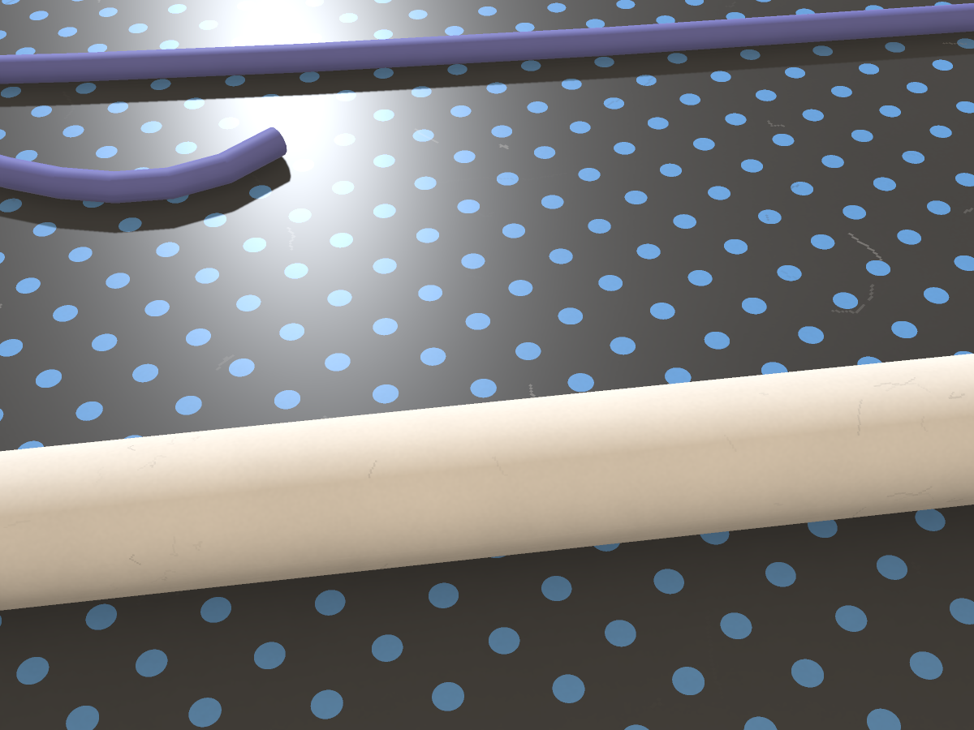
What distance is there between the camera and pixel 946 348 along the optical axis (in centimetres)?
24.1

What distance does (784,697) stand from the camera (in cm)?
19.0

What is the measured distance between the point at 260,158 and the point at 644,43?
0.100 m

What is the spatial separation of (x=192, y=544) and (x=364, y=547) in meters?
0.026

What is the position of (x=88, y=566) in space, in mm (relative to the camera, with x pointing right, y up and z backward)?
(-59, -30, -189)

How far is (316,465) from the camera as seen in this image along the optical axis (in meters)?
0.191

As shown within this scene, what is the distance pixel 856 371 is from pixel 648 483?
0.040 m

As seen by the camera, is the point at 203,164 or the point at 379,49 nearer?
the point at 203,164

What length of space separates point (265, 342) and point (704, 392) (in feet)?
0.297

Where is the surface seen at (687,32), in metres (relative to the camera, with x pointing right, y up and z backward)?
(0.049, 0.082, -0.312)

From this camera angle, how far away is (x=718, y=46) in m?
0.315

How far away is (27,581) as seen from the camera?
189 millimetres

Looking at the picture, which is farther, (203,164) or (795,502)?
(203,164)

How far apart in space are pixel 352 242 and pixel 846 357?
103 mm

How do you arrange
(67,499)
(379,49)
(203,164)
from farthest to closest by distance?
(379,49)
(203,164)
(67,499)

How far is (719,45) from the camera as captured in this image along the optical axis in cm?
31.5

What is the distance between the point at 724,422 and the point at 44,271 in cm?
14.8

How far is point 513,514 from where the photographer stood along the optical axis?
0.192 m

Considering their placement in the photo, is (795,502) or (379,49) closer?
(795,502)

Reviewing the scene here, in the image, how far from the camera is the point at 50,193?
276mm

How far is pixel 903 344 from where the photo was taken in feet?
0.795

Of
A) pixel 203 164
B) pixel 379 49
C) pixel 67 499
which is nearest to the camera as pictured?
pixel 67 499

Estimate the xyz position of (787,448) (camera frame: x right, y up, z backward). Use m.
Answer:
(0.046, -0.013, -0.194)
